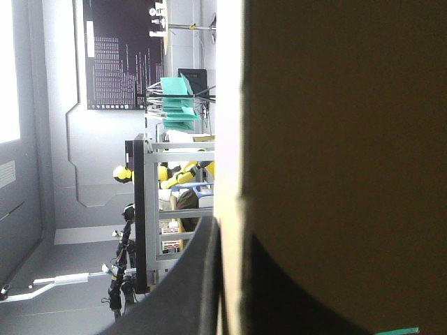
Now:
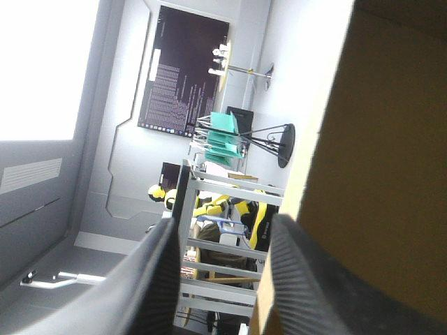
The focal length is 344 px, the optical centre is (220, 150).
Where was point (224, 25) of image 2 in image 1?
out of view
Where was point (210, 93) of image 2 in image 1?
[157, 58]
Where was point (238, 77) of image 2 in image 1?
[182, 35]
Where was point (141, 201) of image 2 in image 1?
[112, 185]
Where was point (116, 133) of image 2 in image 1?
[67, 121]
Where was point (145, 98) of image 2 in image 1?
[89, 78]
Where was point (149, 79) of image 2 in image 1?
[88, 56]
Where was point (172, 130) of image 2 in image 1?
[126, 106]
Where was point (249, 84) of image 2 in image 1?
[196, 40]
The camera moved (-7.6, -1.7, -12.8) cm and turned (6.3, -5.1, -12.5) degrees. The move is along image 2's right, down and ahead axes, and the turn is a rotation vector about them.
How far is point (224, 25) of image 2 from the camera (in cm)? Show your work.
Match in image 1: out of view, so can't triangulate
Estimated depth ≈ 636.8 cm
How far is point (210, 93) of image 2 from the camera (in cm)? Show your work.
Match in image 1: (157, 58)
Lens distortion: small
Without the rotation = (157, 58) rotated by (-6.3, 5.1, 12.5) degrees = (206, 90)
Disparity in x = 206 − 210 = -4 px, too small to triangulate
Estimated depth ≈ 640.6 cm
